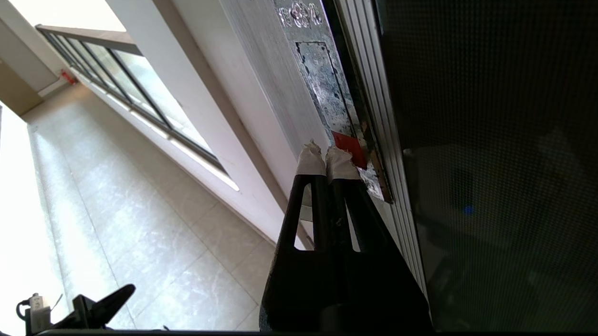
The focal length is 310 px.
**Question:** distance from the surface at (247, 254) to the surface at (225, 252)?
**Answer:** 0.16 meters.

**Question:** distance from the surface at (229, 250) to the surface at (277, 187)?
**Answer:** 1.10 meters.

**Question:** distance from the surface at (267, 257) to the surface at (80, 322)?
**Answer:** 1.31 meters.

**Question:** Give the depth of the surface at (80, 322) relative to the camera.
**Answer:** 0.53 meters.

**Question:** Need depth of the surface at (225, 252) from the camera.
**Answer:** 1.96 meters.

